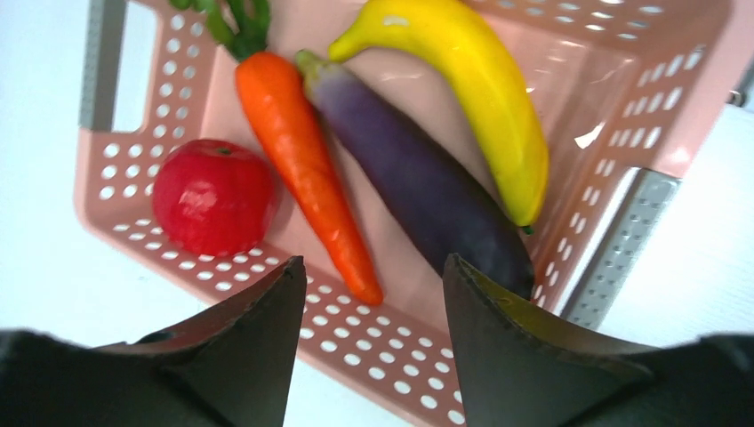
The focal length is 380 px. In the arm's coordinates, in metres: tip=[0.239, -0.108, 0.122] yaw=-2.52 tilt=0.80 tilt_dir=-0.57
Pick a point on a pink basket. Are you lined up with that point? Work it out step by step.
Pink basket: at (116, 205)
Going straight down, the gripper lands at: (413, 232)
Error right in the image ≈ -0.206 m
Error up in the image ≈ 0.010 m
Image right, in the arm's axes = (cos(yaw), sin(yaw)) = (cos(-2.52), sin(-2.52)) = (-0.813, -0.582)
Image up, in the arm's axes = (-sin(yaw), cos(yaw)) = (0.582, -0.813)
Move = error right × image right + error up × image up = -0.206 × (-0.813, -0.582) + 0.010 × (0.582, -0.813) = (0.173, 0.112) m
Target = tip + move = (0.239, -0.108) + (0.173, 0.112) = (0.412, 0.004) m
Length of the move = √(0.173² + 0.112²) = 0.206 m
Lined up (within 0.02 m)? 0.206 ≥ 0.02, so no
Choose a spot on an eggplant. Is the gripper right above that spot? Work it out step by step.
Eggplant: at (418, 188)
Going straight down, the gripper lands at: (413, 232)
Error right in the image ≈ 0.002 m
Error up in the image ≈ 0.025 m
Image right, in the arm's axes = (cos(yaw), sin(yaw)) = (cos(-2.52), sin(-2.52)) = (-0.813, -0.582)
Image up, in the arm's axes = (-sin(yaw), cos(yaw)) = (0.582, -0.813)
Move = error right × image right + error up × image up = 0.002 × (-0.813, -0.582) + 0.025 × (0.582, -0.813) = (0.013, -0.021) m
Target = tip + move = (0.239, -0.108) + (0.013, -0.021) = (0.252, -0.129) m
Length of the move = √(0.013² + (-0.021)²) = 0.025 m
Lined up (within 0.02 m)? 0.025 ≥ 0.02, so no
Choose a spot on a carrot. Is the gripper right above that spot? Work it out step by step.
Carrot: at (303, 168)
Going straight down, the gripper lands at: (413, 232)
Error right in the image ≈ -0.066 m
Error up in the image ≈ 0.035 m
Image right, in the arm's axes = (cos(yaw), sin(yaw)) = (cos(-2.52), sin(-2.52)) = (-0.813, -0.582)
Image up, in the arm's axes = (-sin(yaw), cos(yaw)) = (0.582, -0.813)
Move = error right × image right + error up × image up = -0.066 × (-0.813, -0.582) + 0.035 × (0.582, -0.813) = (0.074, 0.010) m
Target = tip + move = (0.239, -0.108) + (0.074, 0.010) = (0.313, -0.098) m
Length of the move = √(0.074² + 0.010²) = 0.075 m
Lined up (within 0.02 m)? 0.075 ≥ 0.02, so no
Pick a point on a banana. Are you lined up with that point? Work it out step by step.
Banana: at (479, 98)
Going straight down, the gripper lands at: (413, 232)
Error right in the image ≈ 0.033 m
Error up in the image ≈ 0.070 m
Image right, in the arm's axes = (cos(yaw), sin(yaw)) = (cos(-2.52), sin(-2.52)) = (-0.813, -0.582)
Image up, in the arm's axes = (-sin(yaw), cos(yaw)) = (0.582, -0.813)
Move = error right × image right + error up × image up = 0.033 × (-0.813, -0.582) + 0.070 × (0.582, -0.813) = (0.014, -0.076) m
Target = tip + move = (0.239, -0.108) + (0.014, -0.076) = (0.253, -0.184) m
Length of the move = √(0.014² + (-0.076)²) = 0.077 m
Lined up (within 0.02 m)? 0.077 ≥ 0.02, so no
